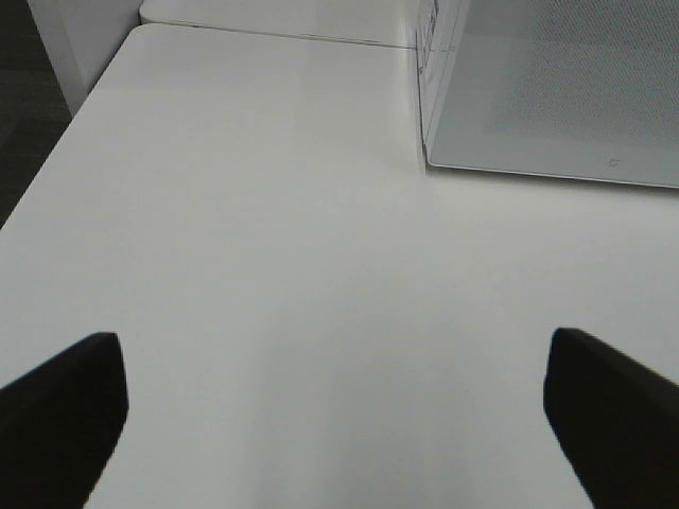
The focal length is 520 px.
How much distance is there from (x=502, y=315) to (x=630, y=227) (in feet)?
0.54

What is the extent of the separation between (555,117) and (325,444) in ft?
1.04

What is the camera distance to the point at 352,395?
347mm

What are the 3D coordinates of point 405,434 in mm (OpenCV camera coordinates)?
(43, 128, 332)

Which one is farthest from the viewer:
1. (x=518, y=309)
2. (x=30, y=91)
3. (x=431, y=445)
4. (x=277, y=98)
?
(x=30, y=91)

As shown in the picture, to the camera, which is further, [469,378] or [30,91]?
[30,91]

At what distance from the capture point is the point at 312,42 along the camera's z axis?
0.64m

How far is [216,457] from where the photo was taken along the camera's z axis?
316 millimetres

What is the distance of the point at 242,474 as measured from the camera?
0.31 m

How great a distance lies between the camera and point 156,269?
1.325 feet

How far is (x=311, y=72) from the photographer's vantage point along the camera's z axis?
23.55 inches

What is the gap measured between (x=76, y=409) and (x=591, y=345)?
0.10 meters

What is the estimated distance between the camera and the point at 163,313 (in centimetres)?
37.9

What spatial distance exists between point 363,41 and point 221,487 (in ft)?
1.71

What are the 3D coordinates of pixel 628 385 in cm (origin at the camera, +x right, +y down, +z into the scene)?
(5.1, 2.7, 9.3)

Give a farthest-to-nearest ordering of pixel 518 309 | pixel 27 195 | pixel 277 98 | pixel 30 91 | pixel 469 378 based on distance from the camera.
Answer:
pixel 30 91
pixel 277 98
pixel 27 195
pixel 518 309
pixel 469 378

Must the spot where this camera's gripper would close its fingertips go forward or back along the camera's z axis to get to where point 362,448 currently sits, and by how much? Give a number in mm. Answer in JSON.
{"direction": "forward", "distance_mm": 204}

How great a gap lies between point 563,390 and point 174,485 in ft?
0.86

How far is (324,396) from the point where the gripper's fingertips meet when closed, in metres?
0.24

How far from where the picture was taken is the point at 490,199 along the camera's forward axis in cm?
47.7

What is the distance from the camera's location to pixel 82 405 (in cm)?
10.1

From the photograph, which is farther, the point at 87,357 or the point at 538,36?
the point at 538,36

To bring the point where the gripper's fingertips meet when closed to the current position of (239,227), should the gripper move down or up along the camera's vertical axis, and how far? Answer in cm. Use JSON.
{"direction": "up", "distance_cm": 3.5}

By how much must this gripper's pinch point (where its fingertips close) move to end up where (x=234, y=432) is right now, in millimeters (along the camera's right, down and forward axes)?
(-63, 93, 206)

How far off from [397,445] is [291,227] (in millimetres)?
194

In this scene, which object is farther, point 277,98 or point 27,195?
point 277,98

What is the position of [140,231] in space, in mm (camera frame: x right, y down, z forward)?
(-160, 0, 427)
